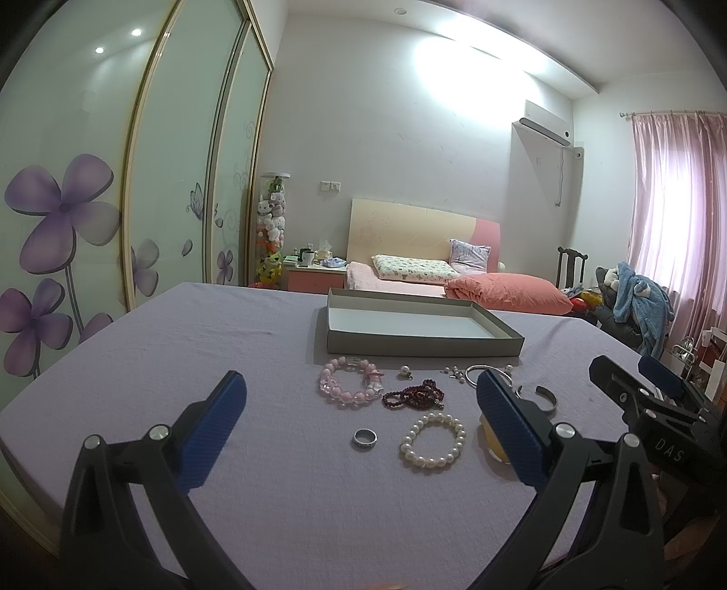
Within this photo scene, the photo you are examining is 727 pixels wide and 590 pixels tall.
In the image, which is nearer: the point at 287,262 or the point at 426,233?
the point at 287,262

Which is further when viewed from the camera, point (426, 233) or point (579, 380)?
point (426, 233)

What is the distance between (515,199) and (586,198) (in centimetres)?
100.5

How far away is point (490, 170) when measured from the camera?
92.06 inches

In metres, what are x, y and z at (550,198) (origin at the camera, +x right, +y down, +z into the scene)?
(2.127, -1.106, 2.489)

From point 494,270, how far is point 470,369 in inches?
96.24

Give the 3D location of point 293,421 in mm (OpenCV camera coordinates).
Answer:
(-65, 118, 239)

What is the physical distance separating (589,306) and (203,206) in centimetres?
299.4

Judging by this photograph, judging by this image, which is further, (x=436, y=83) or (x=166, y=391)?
(x=436, y=83)

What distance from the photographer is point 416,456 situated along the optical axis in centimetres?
20.7

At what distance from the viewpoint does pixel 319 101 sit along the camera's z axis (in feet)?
6.519

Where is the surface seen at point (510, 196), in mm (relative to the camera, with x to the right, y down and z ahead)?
(1514, -1013, 2435)

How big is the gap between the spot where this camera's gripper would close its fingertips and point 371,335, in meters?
0.239

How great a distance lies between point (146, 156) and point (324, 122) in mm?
1738

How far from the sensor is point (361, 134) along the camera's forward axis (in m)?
2.127

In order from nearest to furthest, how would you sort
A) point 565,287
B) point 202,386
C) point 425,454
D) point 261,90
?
point 425,454 → point 202,386 → point 261,90 → point 565,287

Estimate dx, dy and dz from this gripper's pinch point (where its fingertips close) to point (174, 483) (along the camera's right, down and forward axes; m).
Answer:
(-0.044, 0.009, -0.088)

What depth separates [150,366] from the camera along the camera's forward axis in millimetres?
263

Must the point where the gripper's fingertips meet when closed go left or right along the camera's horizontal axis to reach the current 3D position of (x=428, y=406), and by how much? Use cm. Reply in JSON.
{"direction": "right", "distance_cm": 7.2}

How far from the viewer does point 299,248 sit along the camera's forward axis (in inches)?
92.19

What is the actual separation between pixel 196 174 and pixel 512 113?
2942 mm

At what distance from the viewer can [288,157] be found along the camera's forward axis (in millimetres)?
2109

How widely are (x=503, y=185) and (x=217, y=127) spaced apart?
2.529 m

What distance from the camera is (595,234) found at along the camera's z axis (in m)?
2.185

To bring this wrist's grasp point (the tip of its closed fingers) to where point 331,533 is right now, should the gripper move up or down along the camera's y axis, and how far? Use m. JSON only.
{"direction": "down", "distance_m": 0.123}

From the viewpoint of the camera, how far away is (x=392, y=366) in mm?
358

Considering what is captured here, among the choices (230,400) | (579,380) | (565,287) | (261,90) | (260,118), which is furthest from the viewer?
(565,287)
